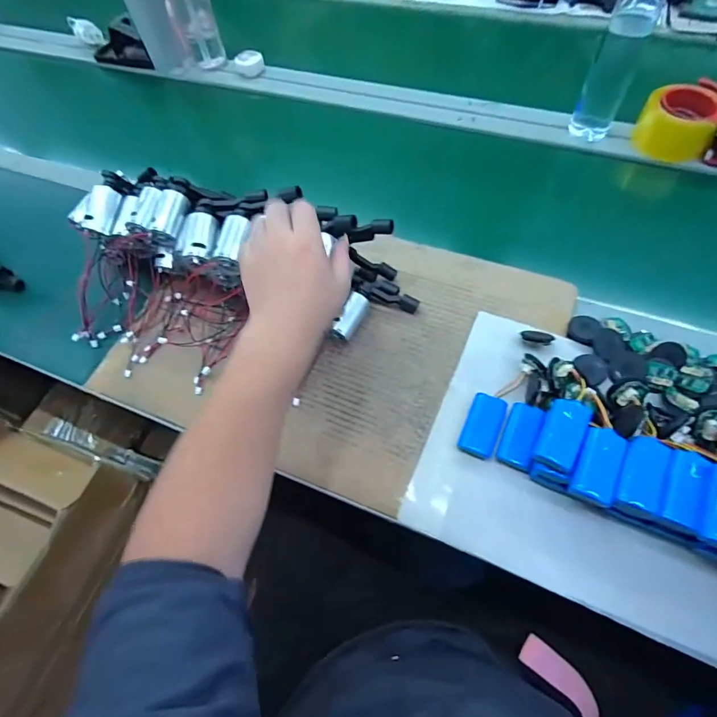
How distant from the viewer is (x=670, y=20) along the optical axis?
0.84 m

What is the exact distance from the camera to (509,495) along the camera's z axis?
0.44 meters

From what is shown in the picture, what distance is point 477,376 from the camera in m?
0.49

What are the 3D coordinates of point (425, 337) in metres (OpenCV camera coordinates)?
(0.084, -0.027, 0.530)

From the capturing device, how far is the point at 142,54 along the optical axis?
0.90 m

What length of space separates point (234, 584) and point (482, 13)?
3.838 ft

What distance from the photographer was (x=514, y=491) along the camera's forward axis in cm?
44.0

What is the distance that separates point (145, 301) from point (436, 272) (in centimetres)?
40.0

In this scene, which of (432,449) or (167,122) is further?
(167,122)

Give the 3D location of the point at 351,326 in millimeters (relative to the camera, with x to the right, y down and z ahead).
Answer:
(-9, -39, 520)

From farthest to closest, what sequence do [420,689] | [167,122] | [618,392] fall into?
1. [167,122]
2. [618,392]
3. [420,689]

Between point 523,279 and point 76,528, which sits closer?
point 76,528

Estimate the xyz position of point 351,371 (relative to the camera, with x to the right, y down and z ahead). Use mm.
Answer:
(-8, 16, 518)

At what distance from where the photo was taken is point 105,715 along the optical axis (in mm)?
203

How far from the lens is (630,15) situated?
0.55 meters

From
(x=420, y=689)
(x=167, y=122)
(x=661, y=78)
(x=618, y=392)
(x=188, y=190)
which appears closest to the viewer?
(x=420, y=689)

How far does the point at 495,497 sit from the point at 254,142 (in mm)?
806

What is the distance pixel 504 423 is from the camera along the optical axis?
459mm

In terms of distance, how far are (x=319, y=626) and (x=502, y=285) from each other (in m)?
0.50

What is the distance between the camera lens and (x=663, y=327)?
658 mm

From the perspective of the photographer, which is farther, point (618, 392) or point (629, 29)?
point (629, 29)

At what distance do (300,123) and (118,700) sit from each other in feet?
2.92

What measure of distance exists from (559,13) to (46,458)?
1240 mm
